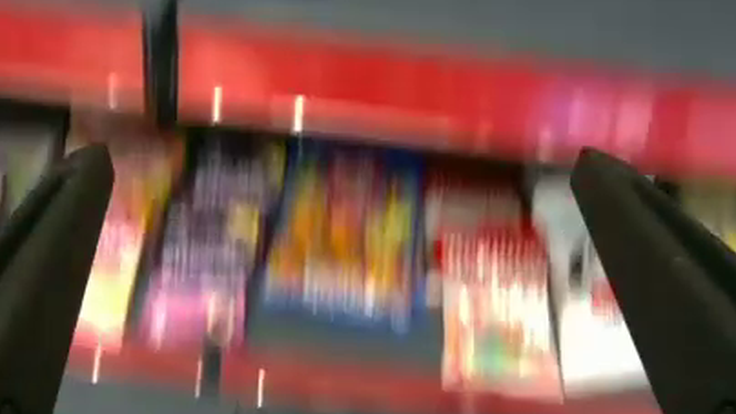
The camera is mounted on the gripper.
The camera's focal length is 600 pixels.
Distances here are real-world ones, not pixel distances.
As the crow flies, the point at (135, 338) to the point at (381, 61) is 44.3 centimeters.
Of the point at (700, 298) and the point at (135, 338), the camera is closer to the point at (700, 298).
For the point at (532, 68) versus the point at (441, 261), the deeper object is the point at (441, 261).
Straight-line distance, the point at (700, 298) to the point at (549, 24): 24.4 centimeters.
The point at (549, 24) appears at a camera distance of 30.9 centimeters.
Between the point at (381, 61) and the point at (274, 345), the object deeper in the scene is the point at (274, 345).
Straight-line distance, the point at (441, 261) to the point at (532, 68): 39.8 centimeters.
